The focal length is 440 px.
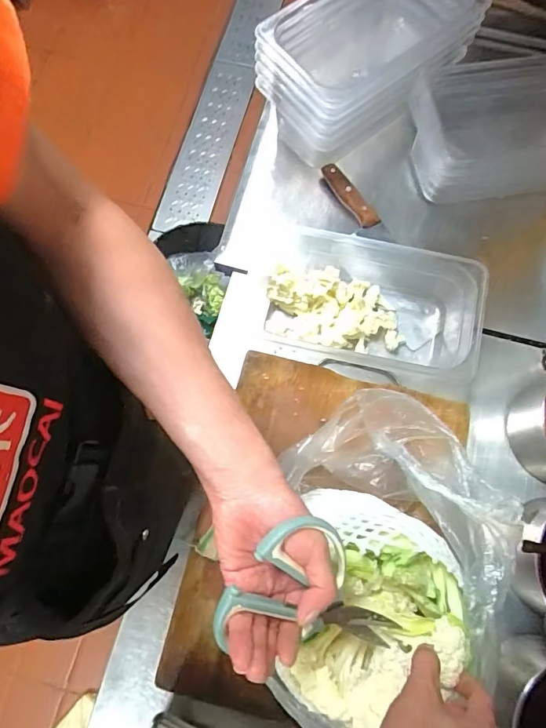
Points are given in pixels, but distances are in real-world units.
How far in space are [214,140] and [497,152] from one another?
4.709 feet

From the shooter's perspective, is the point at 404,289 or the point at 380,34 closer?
the point at 404,289

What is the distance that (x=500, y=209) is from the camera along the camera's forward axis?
776 millimetres

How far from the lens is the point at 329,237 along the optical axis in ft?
2.105

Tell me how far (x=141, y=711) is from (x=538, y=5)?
4.677 ft

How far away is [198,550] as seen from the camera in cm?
58.2

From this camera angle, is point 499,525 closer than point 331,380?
Yes

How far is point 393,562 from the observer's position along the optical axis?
16.45 inches

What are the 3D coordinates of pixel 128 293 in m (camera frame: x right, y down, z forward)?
(-0.100, -0.049, 0.308)

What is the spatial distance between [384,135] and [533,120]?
0.798ft

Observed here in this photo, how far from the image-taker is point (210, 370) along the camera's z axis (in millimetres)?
334

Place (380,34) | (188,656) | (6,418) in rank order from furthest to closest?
(380,34)
(188,656)
(6,418)

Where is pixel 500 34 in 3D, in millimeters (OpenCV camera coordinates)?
(436, -630, 851)

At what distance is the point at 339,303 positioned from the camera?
2.215ft

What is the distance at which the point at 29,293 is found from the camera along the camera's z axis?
0.286m

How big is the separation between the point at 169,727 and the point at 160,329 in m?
0.454

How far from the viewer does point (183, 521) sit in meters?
0.612

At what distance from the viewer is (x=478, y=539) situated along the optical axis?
415mm

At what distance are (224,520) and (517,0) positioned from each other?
3.795ft

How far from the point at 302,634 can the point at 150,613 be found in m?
0.329

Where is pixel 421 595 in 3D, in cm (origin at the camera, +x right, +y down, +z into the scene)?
(13.9, 21.5, 41.5)

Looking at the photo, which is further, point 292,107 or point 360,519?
point 292,107

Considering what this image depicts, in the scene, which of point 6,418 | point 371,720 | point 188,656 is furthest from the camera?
point 188,656
